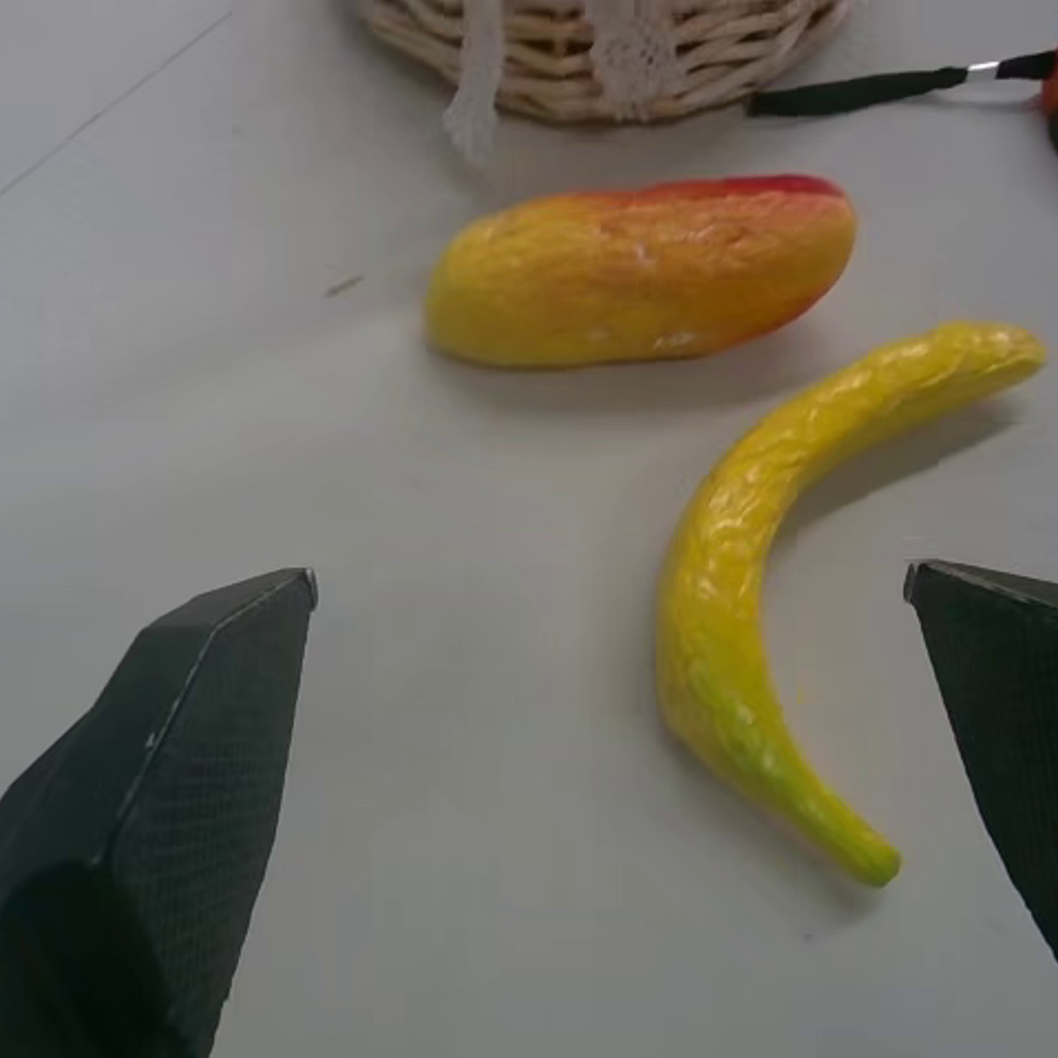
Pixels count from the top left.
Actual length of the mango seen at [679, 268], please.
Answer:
104 mm.
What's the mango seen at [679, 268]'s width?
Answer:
41 mm.
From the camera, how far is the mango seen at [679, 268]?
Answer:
207 mm.
